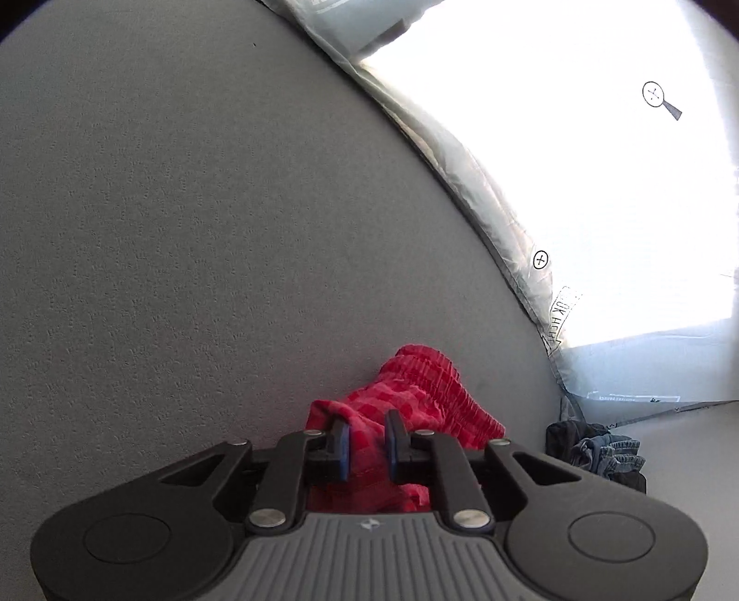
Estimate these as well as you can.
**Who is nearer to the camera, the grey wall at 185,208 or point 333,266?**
the grey wall at 185,208

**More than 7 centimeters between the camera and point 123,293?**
yes

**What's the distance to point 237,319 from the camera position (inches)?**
approximately 7.3 inches

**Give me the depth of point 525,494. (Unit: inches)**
approximately 2.5 inches

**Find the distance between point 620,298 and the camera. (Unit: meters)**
approximately 0.440 meters

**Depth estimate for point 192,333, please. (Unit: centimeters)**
approximately 16.5 centimeters

